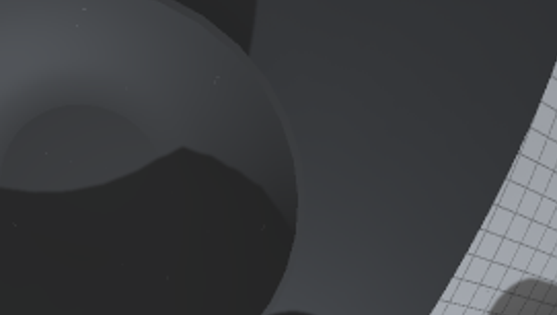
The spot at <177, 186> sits 231 millimeters from the camera.
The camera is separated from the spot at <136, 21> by 183 millimeters.
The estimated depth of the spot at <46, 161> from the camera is 214 millimeters.
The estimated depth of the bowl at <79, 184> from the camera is 220 millimeters.
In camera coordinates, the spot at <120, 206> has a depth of 228 millimeters.
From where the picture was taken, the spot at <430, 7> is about 239 millimeters away.
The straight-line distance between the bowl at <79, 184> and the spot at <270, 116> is 95 millimeters.
